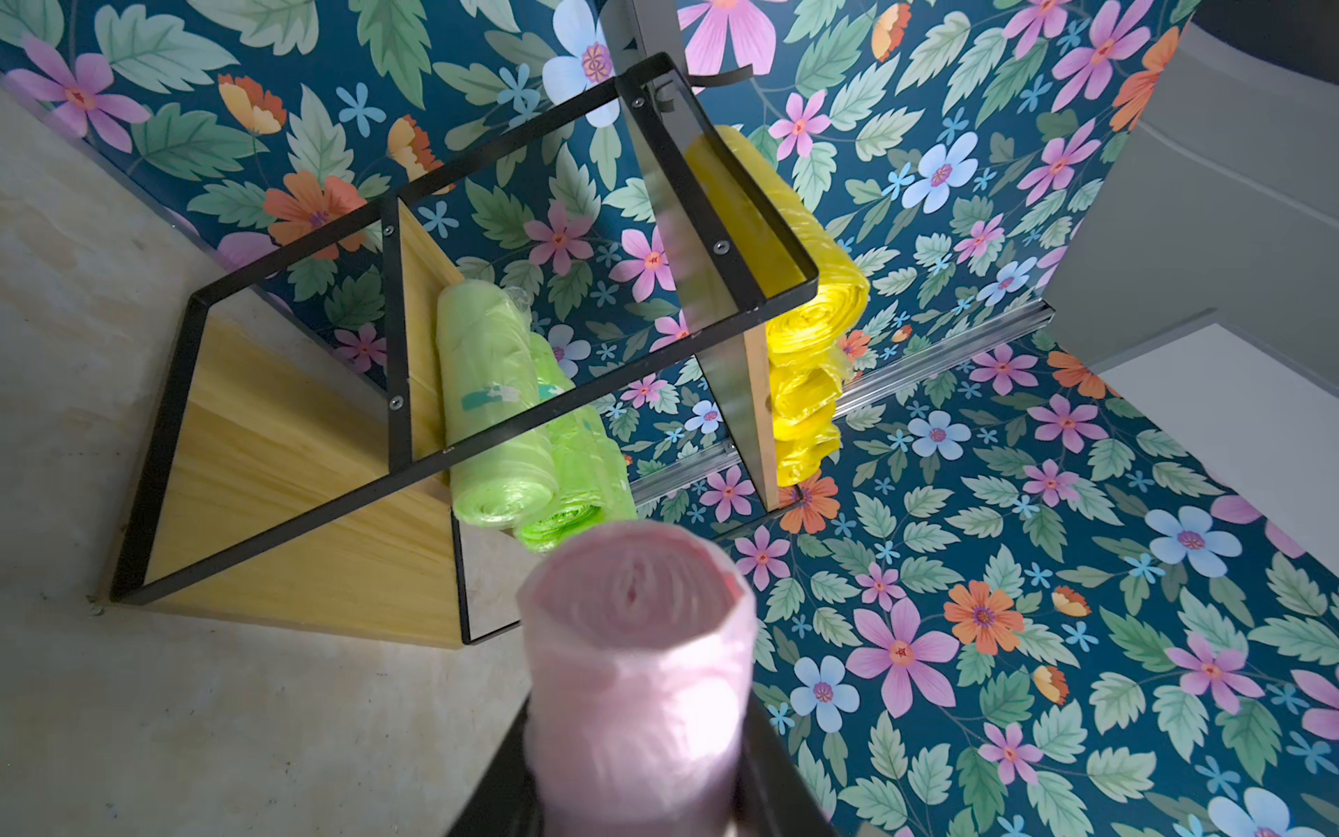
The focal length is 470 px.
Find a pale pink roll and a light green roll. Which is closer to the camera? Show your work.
Pale pink roll: at (671, 664), depth ~ 5.8 cm
Light green roll: at (504, 483), depth ~ 22.9 cm
Depths: 5.8 < 22.9
Closer to the camera: pale pink roll
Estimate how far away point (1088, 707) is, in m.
0.577
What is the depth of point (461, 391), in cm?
24.9
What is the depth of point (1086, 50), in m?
0.481
